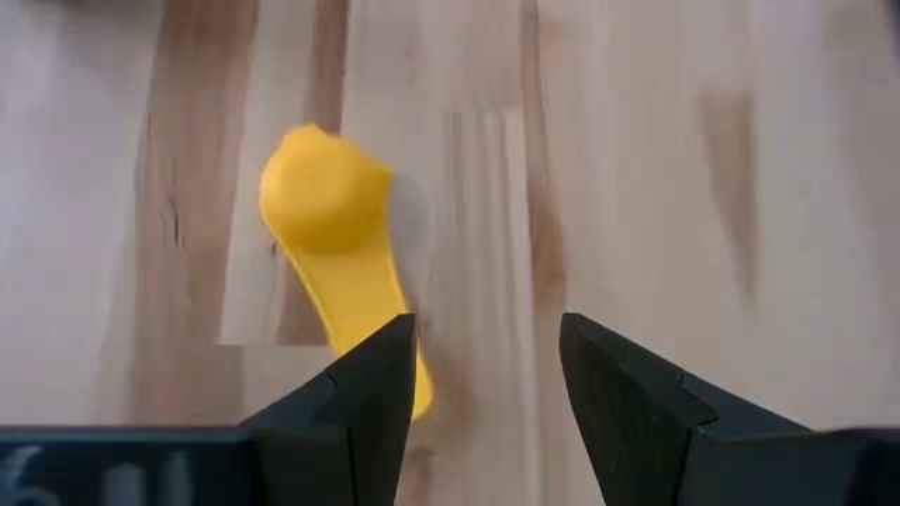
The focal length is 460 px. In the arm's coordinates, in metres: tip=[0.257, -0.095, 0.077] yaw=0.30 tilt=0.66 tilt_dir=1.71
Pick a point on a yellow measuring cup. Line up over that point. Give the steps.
Yellow measuring cup: at (324, 184)
Going straight down, the gripper lands at: (451, 363)
Offset right in the image ~ -0.056 m
Offset up in the image ~ 0.067 m
Image right, in the arm's axes = (cos(yaw), sin(yaw)) = (cos(0.30), sin(0.30)) = (0.955, 0.296)
Image up, in the arm's axes = (-sin(yaw), cos(yaw)) = (-0.296, 0.955)
Move = offset right * image right + offset up * image up = -0.056 * (0.955, 0.296) + 0.067 * (-0.296, 0.955) = (-0.073, 0.047) m
New position = tip + move = (0.257, -0.095) + (-0.073, 0.047) = (0.184, -0.048) m
Distance to move = sqrt((-0.073)**2 + 0.047**2) = 0.087 m
Lined up already (within 0.02 m)? 0.087 >= 0.02, so no
